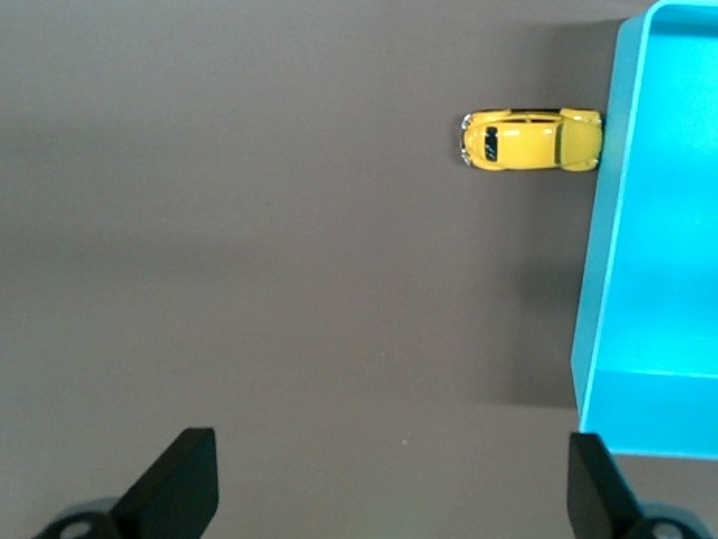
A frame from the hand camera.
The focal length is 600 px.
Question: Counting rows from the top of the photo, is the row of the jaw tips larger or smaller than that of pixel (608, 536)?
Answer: smaller

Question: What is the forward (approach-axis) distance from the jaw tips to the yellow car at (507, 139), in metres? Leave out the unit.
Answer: 0.294

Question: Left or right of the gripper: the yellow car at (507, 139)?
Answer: right

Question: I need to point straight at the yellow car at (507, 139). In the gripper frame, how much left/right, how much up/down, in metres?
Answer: right 0.065 and up 0.092

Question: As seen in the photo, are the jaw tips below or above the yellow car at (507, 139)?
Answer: below

